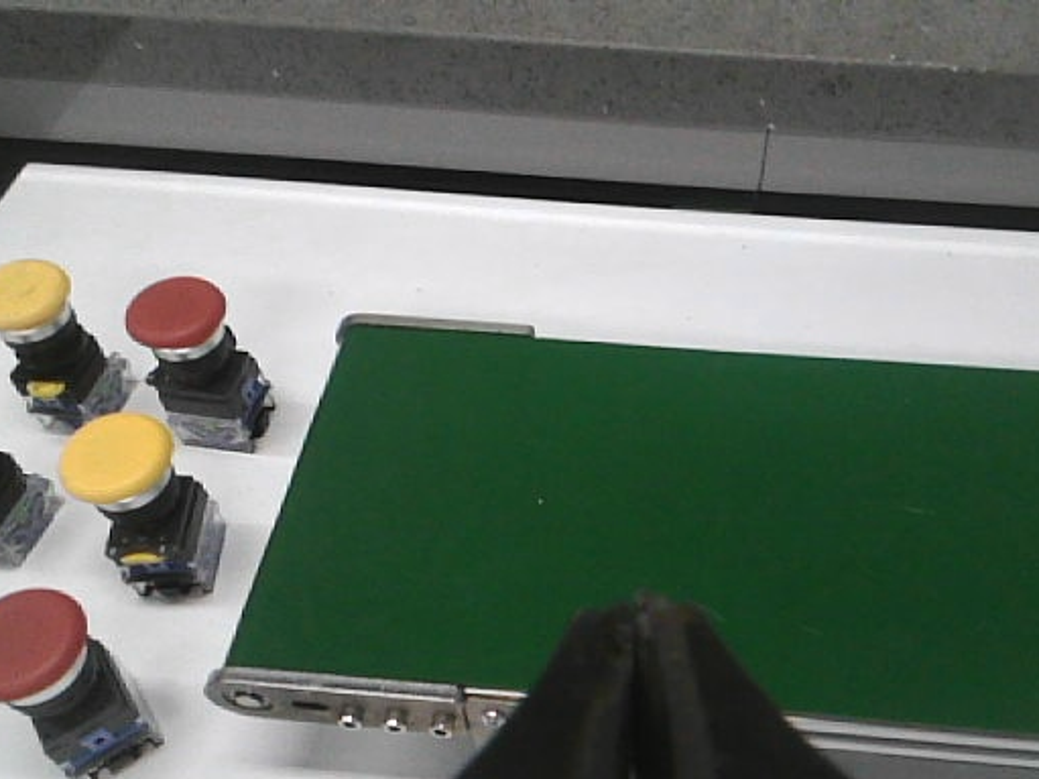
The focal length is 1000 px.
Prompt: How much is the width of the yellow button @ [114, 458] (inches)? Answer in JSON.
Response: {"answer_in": 1.5}

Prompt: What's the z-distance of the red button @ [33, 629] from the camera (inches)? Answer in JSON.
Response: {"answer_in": 12.3}

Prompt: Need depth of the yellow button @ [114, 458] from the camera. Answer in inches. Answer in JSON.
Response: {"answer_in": 13.8}

